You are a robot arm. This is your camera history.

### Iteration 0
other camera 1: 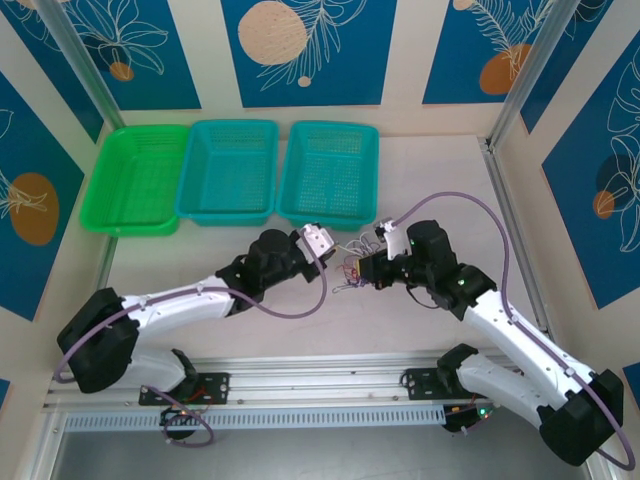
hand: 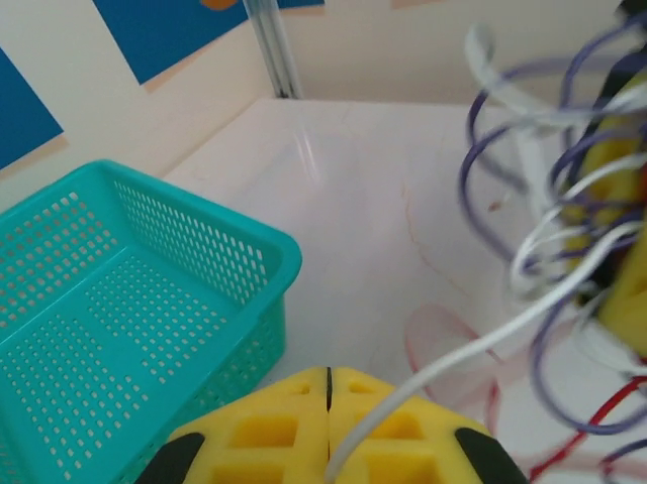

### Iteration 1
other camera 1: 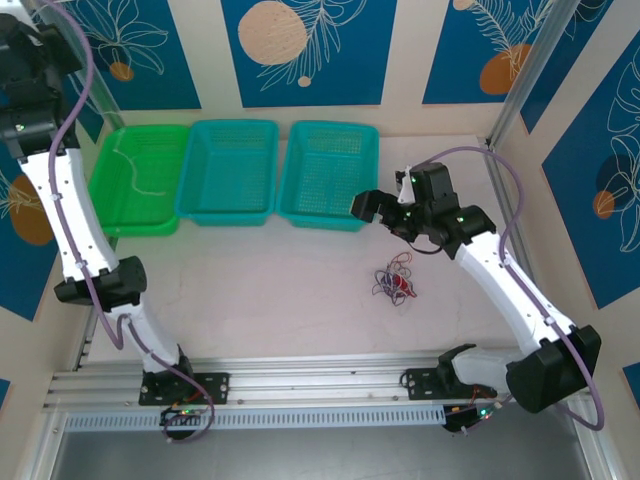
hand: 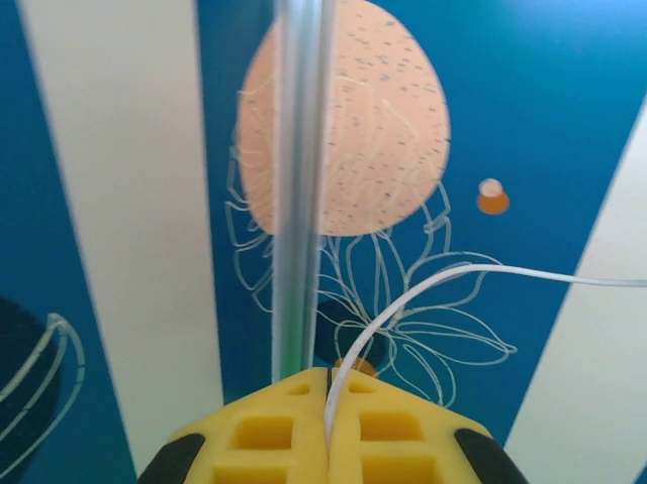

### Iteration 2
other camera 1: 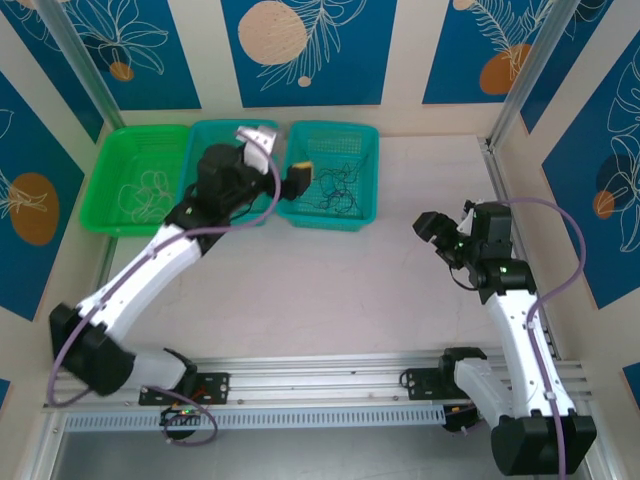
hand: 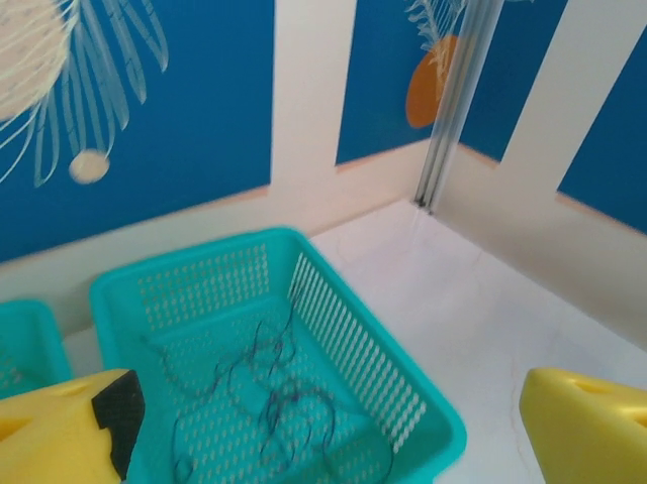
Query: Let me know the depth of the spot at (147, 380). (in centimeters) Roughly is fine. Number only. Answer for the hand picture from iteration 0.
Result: 34
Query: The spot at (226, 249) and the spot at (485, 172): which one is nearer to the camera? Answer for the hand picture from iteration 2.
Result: spot at (226, 249)
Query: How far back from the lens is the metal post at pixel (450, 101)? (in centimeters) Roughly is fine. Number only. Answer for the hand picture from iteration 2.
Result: 75
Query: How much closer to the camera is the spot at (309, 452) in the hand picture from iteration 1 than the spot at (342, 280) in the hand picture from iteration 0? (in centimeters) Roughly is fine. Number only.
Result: 32
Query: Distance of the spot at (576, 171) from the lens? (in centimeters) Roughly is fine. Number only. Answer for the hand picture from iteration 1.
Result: 32
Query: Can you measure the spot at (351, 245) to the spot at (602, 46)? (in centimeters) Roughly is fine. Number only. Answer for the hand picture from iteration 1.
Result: 27
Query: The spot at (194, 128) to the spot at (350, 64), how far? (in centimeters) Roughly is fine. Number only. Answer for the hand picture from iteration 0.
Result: 29
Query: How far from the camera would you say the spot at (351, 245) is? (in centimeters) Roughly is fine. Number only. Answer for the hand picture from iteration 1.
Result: 43
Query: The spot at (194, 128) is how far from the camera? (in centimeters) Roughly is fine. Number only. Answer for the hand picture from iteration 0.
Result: 64
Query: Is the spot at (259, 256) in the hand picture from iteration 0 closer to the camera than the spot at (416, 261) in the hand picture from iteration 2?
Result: yes
